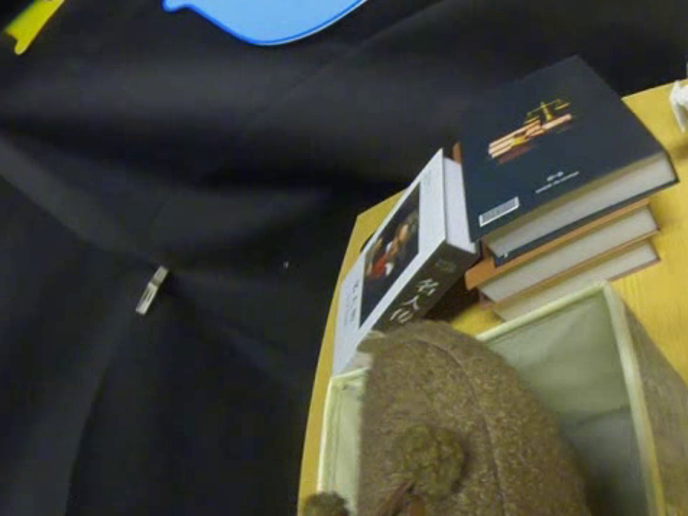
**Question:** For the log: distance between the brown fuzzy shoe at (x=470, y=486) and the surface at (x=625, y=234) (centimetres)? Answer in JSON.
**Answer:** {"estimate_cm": 30.0}

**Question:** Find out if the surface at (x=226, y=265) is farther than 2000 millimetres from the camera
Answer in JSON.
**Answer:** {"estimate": false}

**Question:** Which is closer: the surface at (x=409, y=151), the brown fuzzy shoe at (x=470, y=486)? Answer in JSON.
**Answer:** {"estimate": "brown fuzzy shoe at (x=470, y=486)"}

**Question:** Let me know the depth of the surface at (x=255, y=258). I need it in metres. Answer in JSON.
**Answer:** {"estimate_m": 1.016}

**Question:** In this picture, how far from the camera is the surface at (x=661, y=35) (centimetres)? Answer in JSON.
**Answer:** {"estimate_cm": 53.4}

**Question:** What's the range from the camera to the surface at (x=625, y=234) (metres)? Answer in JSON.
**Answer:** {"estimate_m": 0.330}

